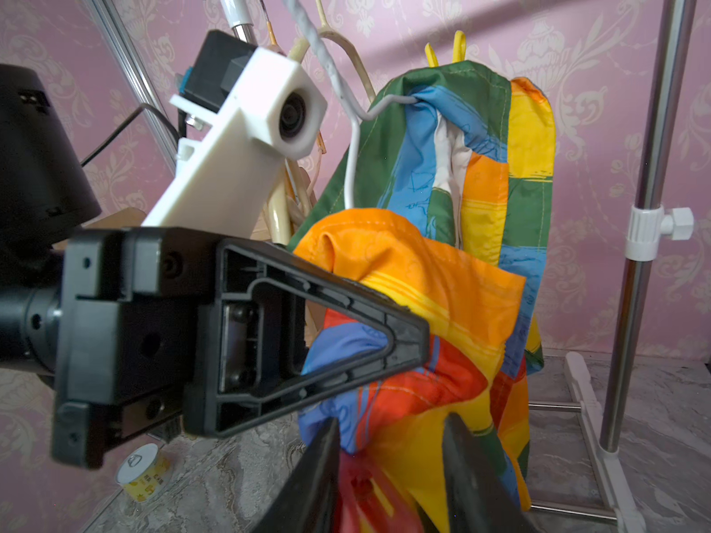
left/right shift for the red clothespin located at (367, 490): left: 7 mm
Up/down (gripper camera) from the gripper axis to the red clothespin located at (367, 490): down
